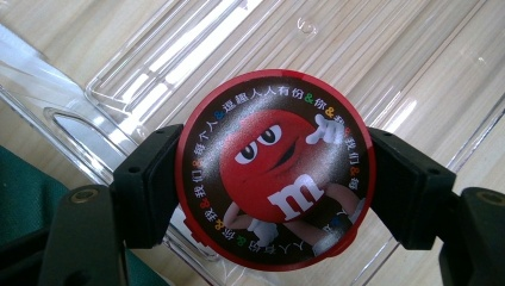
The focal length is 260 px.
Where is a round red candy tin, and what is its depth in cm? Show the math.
Pixel: (275, 157)
Opposite edges: (175, 170), (374, 170)
Size in the image = 374 − 175 = 199 px
Physical size ≈ 5.6 cm
Depth = focal length × physical size / size in the image = 260 × 5.6 / 199 = 7.3 cm
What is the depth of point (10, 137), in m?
0.154
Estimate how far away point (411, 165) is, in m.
0.072
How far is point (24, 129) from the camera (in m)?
0.155
